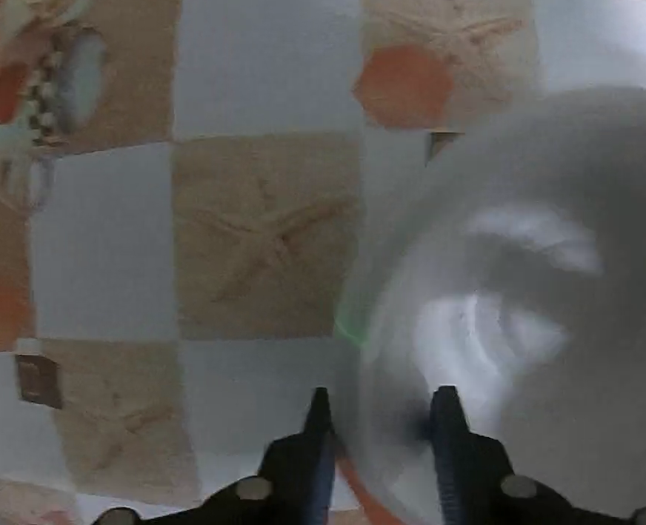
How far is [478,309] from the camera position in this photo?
0.437 feet

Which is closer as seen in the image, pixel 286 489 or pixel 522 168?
pixel 286 489

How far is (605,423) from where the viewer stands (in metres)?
0.125

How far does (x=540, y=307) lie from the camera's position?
133mm

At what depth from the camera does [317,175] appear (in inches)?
5.42

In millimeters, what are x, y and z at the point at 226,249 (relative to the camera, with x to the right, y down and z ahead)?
(-30, -4, 140)

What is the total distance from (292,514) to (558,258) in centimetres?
10.8

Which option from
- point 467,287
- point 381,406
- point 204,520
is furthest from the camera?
point 467,287

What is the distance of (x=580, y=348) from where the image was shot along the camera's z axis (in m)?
0.133

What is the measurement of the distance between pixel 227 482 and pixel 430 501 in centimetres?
7.4

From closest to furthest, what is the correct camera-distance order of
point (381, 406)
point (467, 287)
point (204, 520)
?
point (204, 520)
point (381, 406)
point (467, 287)

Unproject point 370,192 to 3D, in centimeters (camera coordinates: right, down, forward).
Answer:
(1.4, -2.1, 13.7)

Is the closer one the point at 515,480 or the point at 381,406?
the point at 515,480

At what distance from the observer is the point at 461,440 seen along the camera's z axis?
0.294ft

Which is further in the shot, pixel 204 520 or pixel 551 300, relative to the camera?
pixel 551 300

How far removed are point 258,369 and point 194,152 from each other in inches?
2.84

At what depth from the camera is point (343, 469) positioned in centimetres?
14.4

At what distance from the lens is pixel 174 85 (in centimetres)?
13.8

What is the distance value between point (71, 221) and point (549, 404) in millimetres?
176

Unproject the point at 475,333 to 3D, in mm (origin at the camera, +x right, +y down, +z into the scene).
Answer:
(47, 22, 134)

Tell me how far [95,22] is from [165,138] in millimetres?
60

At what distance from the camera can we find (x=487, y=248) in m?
0.129

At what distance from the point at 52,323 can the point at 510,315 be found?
0.522 ft
